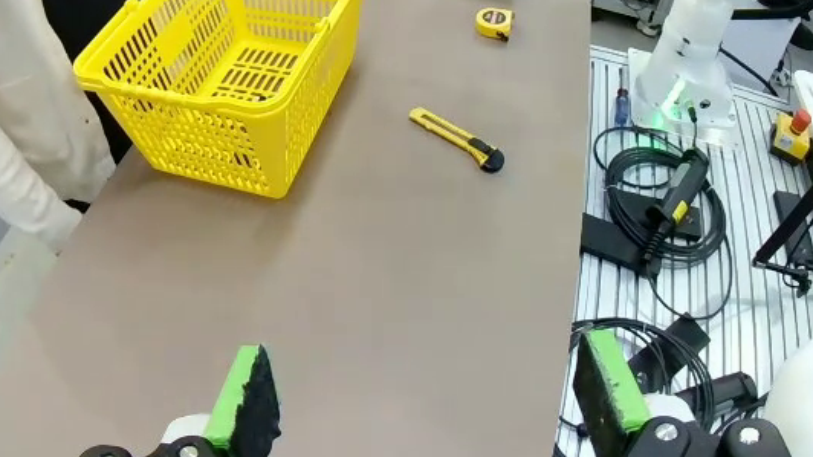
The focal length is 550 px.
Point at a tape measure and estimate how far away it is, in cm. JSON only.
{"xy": [494, 22], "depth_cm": 85.8}
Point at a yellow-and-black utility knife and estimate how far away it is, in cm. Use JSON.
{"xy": [488, 156], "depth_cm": 68.9}
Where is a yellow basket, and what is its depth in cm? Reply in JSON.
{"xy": [219, 69], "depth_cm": 77.7}
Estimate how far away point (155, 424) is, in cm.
47.3
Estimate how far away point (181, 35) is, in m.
0.680
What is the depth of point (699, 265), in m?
0.777
